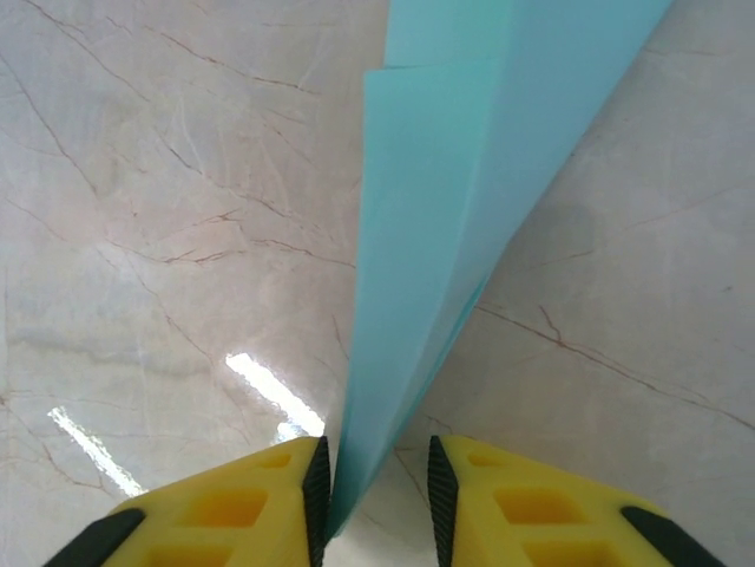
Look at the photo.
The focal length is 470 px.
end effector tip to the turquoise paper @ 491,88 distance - 7.4 centimetres
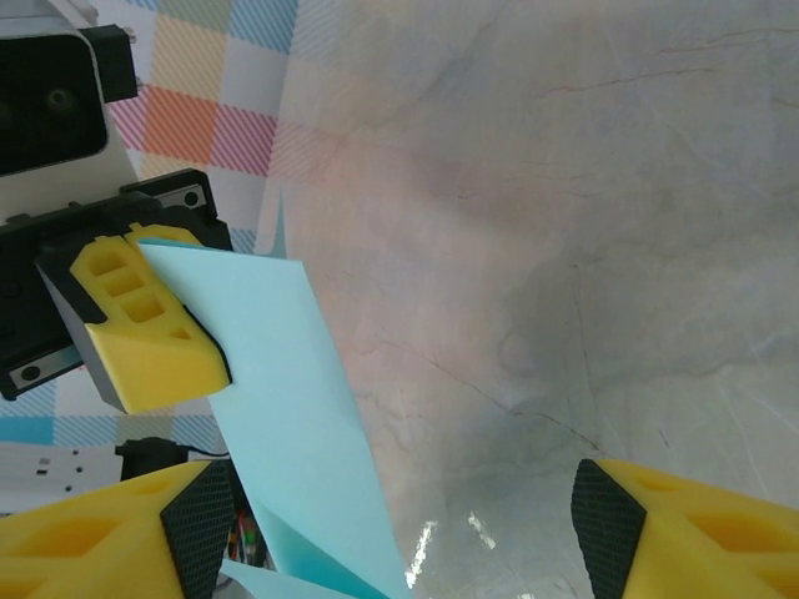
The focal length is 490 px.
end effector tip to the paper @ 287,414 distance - 4.7 centimetres
